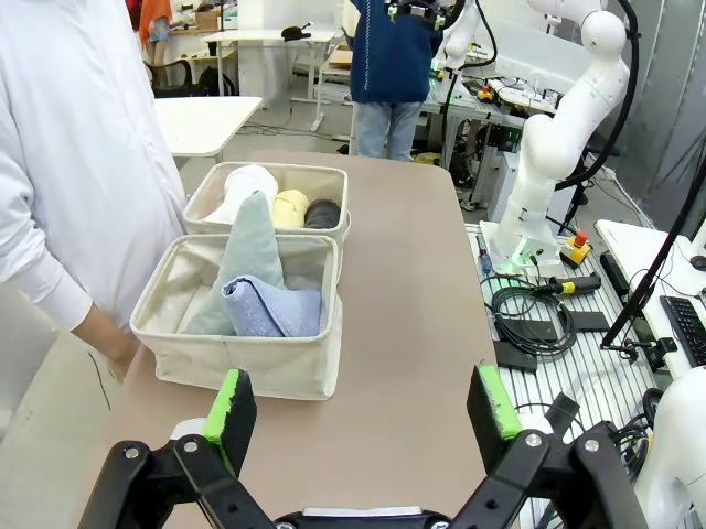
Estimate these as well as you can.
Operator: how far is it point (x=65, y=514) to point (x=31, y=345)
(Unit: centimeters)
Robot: 90.5 cm
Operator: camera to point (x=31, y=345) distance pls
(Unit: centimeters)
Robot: 148.7 cm
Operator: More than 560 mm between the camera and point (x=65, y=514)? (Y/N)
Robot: Y
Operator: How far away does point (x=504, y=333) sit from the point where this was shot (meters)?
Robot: 0.856 m
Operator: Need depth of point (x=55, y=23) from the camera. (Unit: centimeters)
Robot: 39.8 cm
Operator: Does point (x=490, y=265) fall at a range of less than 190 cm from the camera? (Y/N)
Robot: Y
